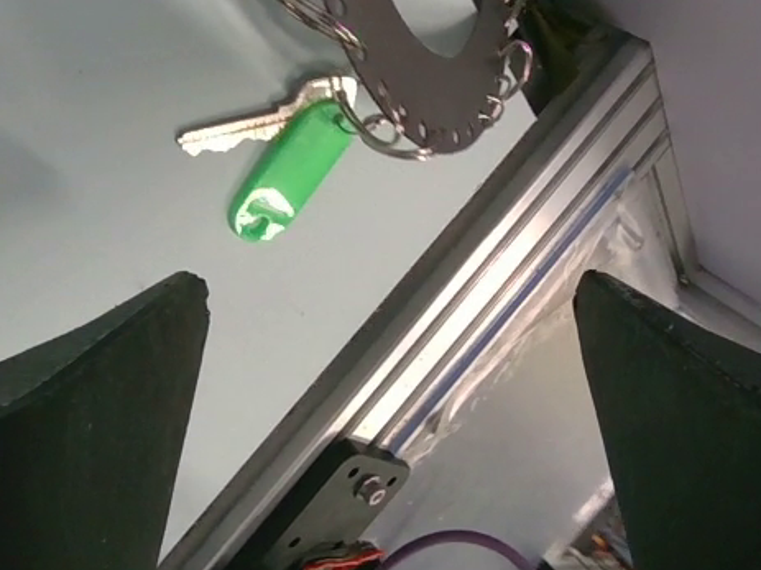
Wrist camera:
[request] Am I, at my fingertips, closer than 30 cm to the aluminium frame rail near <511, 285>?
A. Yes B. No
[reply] A
